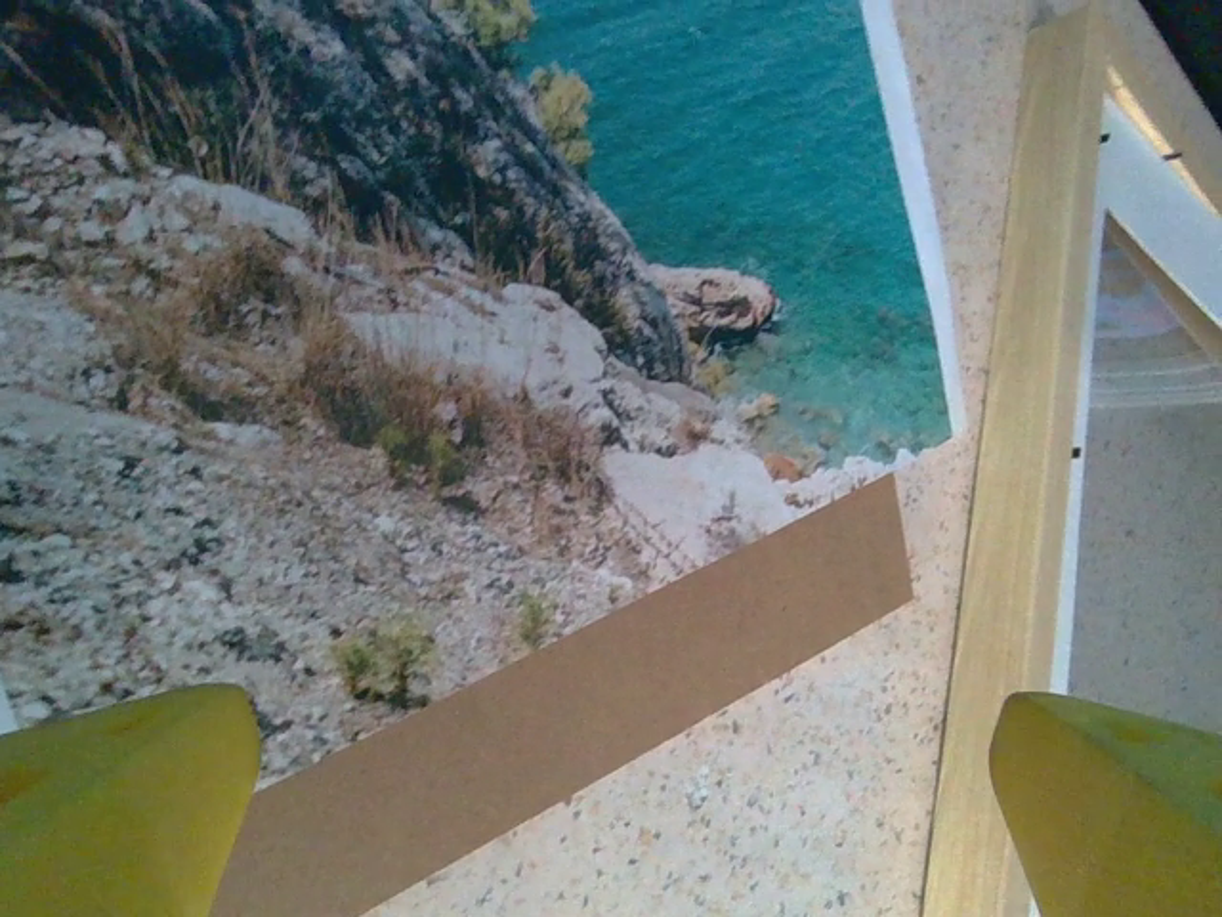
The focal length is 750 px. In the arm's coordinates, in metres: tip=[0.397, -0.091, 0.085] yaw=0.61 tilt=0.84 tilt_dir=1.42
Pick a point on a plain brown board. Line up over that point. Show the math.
Plain brown board: pixel (413, 797)
Going straight down, the gripper lands at: (413, 655)
Gap right in the image: about 0.001 m
Gap up in the image: about -0.028 m
Image right, in the arm's axes = (cos(yaw), sin(yaw)) = (cos(0.61), sin(0.61)) = (0.820, 0.573)
Image up, in the arm's axes = (-sin(yaw), cos(yaw)) = (-0.573, 0.820)
Move = gap right * image right + gap up * image up = 0.001 * (0.820, 0.573) + (-0.028) * (-0.573, 0.820) = (0.017, -0.022) m
Goal = tip + move = (0.397, -0.091) + (0.017, -0.022) = (0.414, -0.113) m
Distance to move = sqrt(0.017^2 + (-0.022)^2) = 0.028 m
Lined up to begin with (within 0.02 m)? 0.028 >= 0.02, so no
